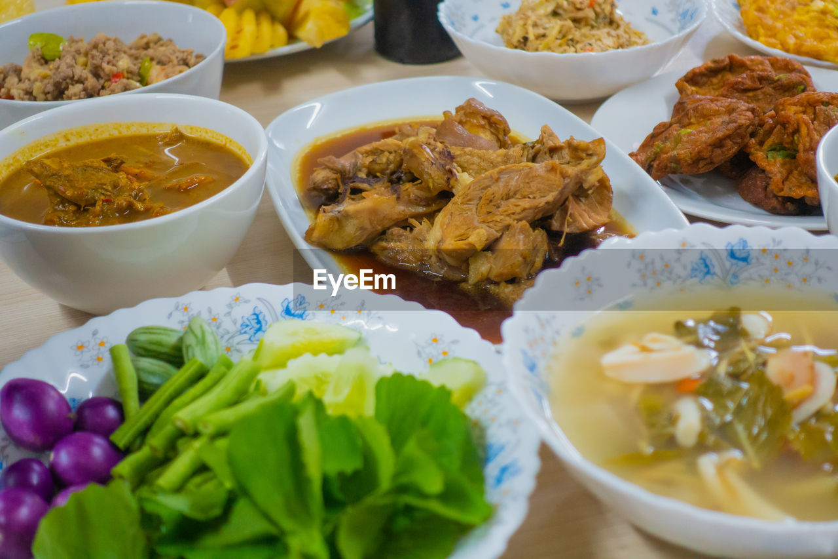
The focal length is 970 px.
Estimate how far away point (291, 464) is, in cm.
34.8
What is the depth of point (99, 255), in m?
0.44
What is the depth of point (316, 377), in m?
0.40
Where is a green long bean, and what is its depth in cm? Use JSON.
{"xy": [158, 404], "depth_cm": 39.3}
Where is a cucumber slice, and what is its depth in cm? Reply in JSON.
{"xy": [302, 341], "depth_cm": 41.4}
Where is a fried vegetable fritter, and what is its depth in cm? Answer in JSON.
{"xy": [747, 80], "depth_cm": 60.8}
